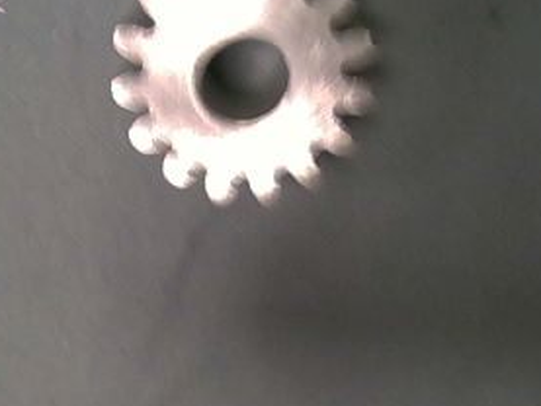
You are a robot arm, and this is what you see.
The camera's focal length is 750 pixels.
Prompt: Can you estimate how far point column 204, row 313 is from the small gear at column 245, row 65 in centimetres? Leave out the unit.
Response: 6.1

Prompt: camera distance: point column 375, row 180 less than the small gear at column 245, row 65? Write 1 for yes and 0 for no.
Response: 0

Prompt: Distance of point column 127, row 209 relative to point column 504, row 395 in centimetres? Leave out the unit.
Response: 10.0

Prompt: camera to point column 127, row 209 distance pls
I need it in centimetres. Leave out the unit.
Response: 15.8

